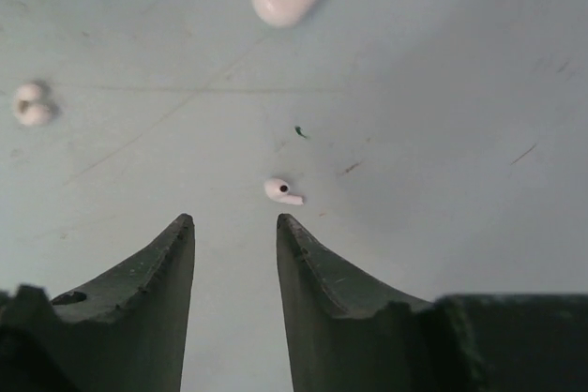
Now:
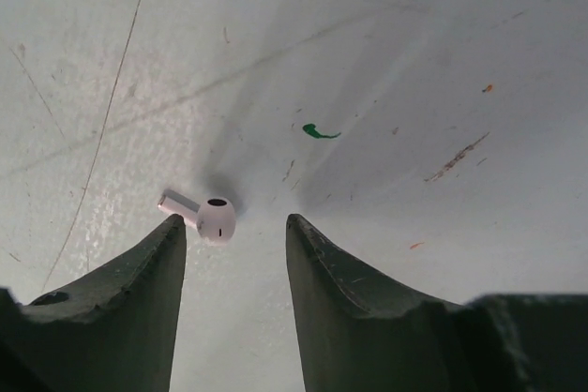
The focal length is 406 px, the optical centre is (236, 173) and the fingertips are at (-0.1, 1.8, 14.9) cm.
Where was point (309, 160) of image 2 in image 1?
[291, 146]
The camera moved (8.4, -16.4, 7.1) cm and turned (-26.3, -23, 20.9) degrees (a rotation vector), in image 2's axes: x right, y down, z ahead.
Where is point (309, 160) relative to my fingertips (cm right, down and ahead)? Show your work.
Same point in image 1: (291, 146)
Lens distortion: small
With the camera's turn undone = (291, 146) rotated by (26.3, 23, -20.9) degrees = (443, -147)
Shift in y = -147 - 160 = -307 px
Pixels from centre = -147 - 173 = -320 px
Depth = (focal length * move down - pixels from centre * move ahead) / shift = (406 * (-16.4) - (-320) * 7.1) / (-307) = (-6658.4 - (-2272)) / (-307) = -4386.4 / (-307) = 14.3 cm
Right of the camera = (x - centre x) * depth / focal length = (309 - 236) * 14.3 / 406 = 2.6 cm
Down from the camera = (y - centre y) * depth / focal length = (160 - 173) * 14.3 / 406 = -0.5 cm
Offset = (right, down, depth) - fingertips = (2.6, -0.5, 14.3) - (-0.1, 1.8, 14.9) = (2.7, -2.3, -0.6) cm
If I closed now, would that point be between the fingertips? no
